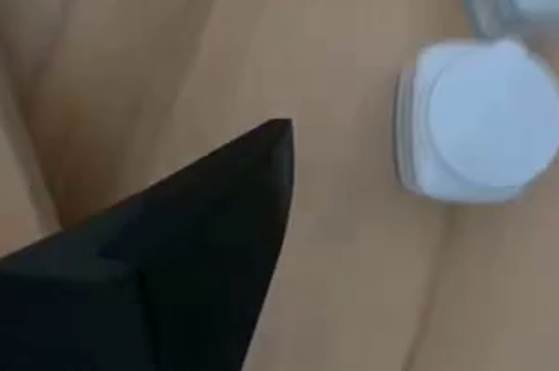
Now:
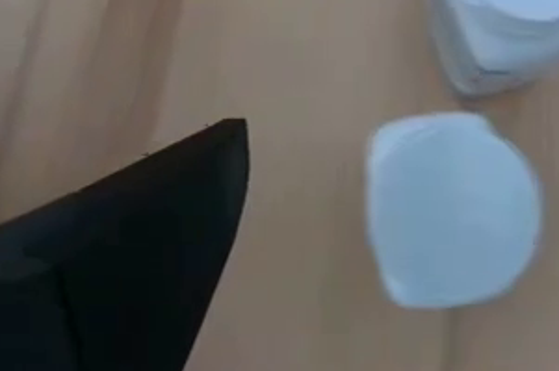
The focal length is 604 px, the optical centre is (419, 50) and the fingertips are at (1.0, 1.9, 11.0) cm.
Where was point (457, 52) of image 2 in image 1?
out of view
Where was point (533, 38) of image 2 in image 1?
out of view
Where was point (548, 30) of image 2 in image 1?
out of view
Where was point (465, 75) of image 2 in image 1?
[495, 19]
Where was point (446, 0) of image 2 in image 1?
out of view
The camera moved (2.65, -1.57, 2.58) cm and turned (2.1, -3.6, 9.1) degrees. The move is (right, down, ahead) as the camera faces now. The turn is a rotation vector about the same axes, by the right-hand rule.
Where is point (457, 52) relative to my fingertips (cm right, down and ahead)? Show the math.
In image 1: out of view, so can't triangulate
Estimated depth: about 18.8 cm
Right of the camera = (x - centre x) * depth / focal length = (457 - 419) * 18.8 / 604 = 1.2 cm
Down from the camera = (y - centre y) * depth / focal length = (52 - 50) * 18.8 / 604 = 0.1 cm
From the fingertips = (right, down, depth) - fingertips = (1.2, 0.1, 18.8) - (1.0, 1.9, 11.0) = (0.2, -1.8, 7.8) cm
Between the fingers? no
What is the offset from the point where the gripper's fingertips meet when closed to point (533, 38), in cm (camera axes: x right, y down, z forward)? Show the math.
In image 1: out of view, so can't triangulate
Estimated depth: about 15.8 cm
Right of the camera = (x - centre x) * depth / focal length = (533 - 419) * 15.8 / 604 = 3.0 cm
Down from the camera = (y - centre y) * depth / focal length = (38 - 50) * 15.8 / 604 = -0.3 cm
From the fingertips = (right, down, depth) - fingertips = (3.0, -0.3, 15.8) - (1.0, 1.9, 11.0) = (2.0, -2.2, 4.8) cm
Between the fingers? no
